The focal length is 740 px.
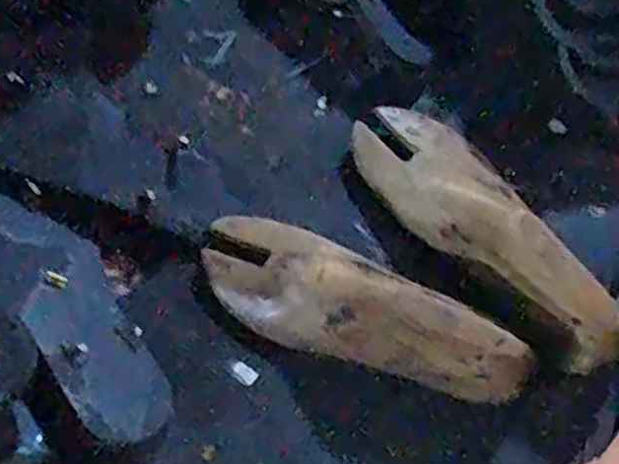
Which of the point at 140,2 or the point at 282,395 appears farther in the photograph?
the point at 140,2

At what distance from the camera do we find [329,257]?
501 mm

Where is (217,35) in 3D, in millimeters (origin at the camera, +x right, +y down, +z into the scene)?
(-77, -163, 613)

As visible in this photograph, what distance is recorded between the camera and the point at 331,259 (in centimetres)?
49.6

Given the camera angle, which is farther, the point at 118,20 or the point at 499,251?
the point at 118,20

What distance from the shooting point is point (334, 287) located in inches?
18.73

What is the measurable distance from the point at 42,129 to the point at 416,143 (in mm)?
280

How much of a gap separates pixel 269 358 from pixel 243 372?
0.021 m

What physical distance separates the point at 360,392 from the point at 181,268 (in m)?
0.157

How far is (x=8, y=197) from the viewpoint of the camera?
545mm

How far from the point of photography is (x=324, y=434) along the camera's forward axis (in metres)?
0.509

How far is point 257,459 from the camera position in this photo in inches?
19.95

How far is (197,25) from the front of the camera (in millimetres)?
609

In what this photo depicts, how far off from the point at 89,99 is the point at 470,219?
1.002ft

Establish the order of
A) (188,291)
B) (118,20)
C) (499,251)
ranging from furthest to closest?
(118,20) > (188,291) > (499,251)

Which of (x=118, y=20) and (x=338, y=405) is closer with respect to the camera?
(x=338, y=405)

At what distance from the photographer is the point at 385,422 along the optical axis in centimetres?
50.5

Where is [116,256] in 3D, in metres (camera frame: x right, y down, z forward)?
(-0.143, 0.018, 0.549)

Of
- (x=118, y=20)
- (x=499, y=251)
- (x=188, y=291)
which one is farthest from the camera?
(x=118, y=20)

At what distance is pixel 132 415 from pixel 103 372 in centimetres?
3.5

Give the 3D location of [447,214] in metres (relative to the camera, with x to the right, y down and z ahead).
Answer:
(0.094, -0.012, 0.503)

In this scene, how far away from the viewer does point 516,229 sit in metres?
0.467

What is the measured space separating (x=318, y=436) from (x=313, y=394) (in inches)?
1.13
